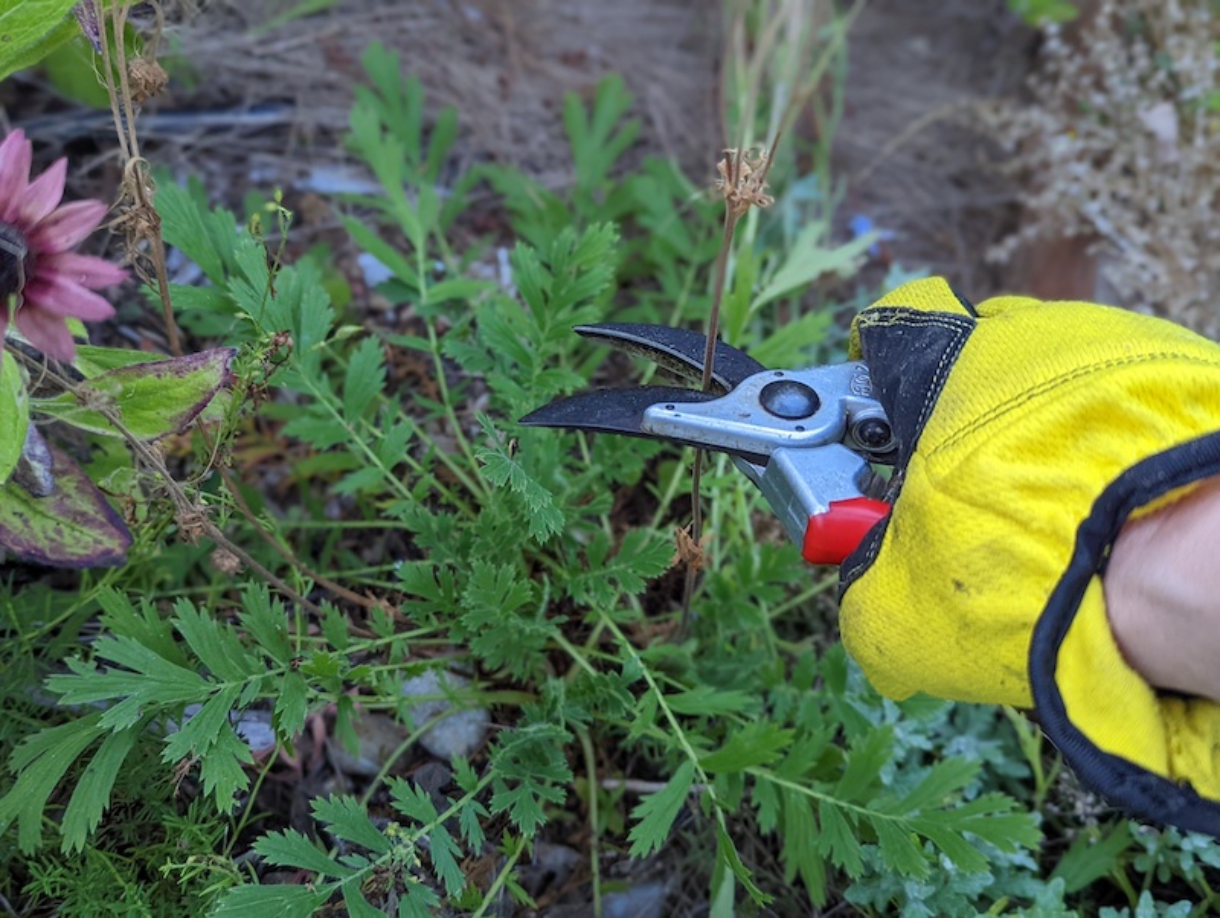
Would you mind estimating how wide the small gray stone @ column 453, row 718 is? Roughly is fine.

26 mm

The pruning shears @ column 754, row 427 or the small gray stone @ column 453, row 718, which one's closer?

the pruning shears

How long does the thin twig @ column 737, row 205 measure from end to end? Roughly is fine.

136 mm

Width of the thin twig @ column 737, row 205 please. Roughly is fine.

3 mm

dist the thin twig @ column 737, row 205 to the pruning shears @ column 754, row 427? Roughly is fine.

70 mm

